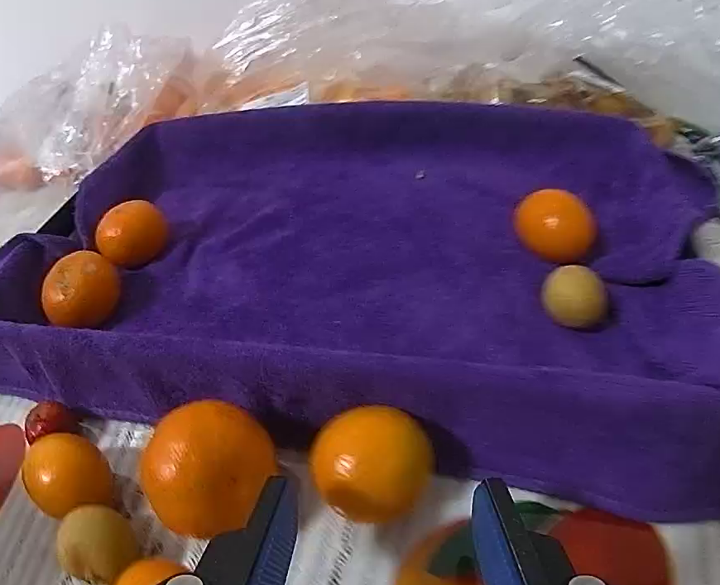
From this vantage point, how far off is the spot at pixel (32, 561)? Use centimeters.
The camera sees the spot at pixel (32, 561) at a depth of 14.1 cm.

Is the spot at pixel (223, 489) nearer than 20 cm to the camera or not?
yes

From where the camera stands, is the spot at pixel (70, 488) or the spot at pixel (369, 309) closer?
Of the spot at pixel (70, 488) and the spot at pixel (369, 309), the camera is closer to the spot at pixel (70, 488).

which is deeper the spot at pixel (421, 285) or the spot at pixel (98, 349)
Of the spot at pixel (421, 285) and the spot at pixel (98, 349), the more remote from the camera is the spot at pixel (421, 285).

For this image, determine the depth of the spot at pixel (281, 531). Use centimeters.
The z-distance from the camera to the spot at pixel (281, 531) is 9.0 cm.

